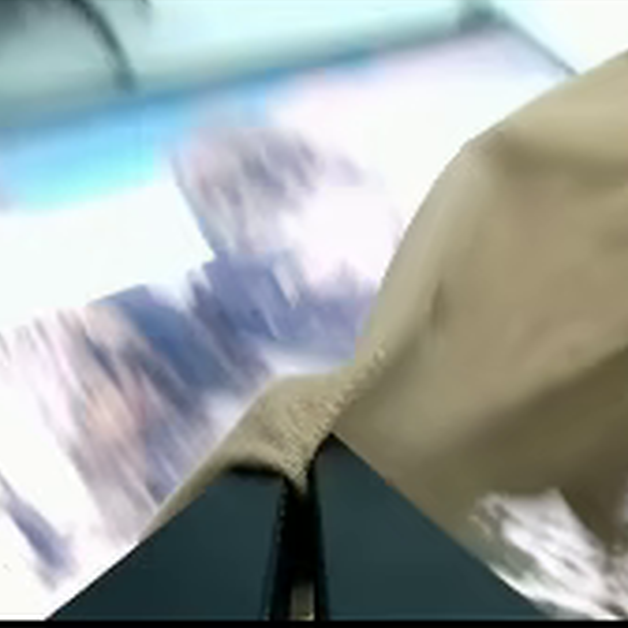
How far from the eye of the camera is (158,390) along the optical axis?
32.22 inches

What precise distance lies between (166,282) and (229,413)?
172 millimetres

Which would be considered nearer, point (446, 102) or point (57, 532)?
point (57, 532)

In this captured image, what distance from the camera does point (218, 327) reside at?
87.8 centimetres

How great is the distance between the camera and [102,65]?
1.139 metres

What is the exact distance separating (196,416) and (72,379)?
0.386ft

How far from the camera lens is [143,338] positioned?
0.853 metres

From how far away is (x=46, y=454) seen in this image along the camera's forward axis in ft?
2.481

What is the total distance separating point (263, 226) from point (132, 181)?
157mm

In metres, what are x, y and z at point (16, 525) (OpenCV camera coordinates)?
(-0.238, 0.170, 0.714)

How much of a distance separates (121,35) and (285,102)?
244mm

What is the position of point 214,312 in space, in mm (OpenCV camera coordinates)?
(-98, -2, 890)

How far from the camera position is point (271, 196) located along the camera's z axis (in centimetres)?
102.4

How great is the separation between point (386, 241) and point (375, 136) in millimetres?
195

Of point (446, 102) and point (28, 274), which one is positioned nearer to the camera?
point (28, 274)

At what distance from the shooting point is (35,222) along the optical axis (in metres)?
0.935

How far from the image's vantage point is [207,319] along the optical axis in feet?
2.890

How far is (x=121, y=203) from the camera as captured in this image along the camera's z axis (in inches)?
38.34

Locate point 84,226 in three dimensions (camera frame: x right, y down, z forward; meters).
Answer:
(-0.242, -0.093, 0.942)

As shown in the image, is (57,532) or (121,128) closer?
(57,532)

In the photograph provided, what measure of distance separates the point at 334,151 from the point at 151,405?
1.452 feet
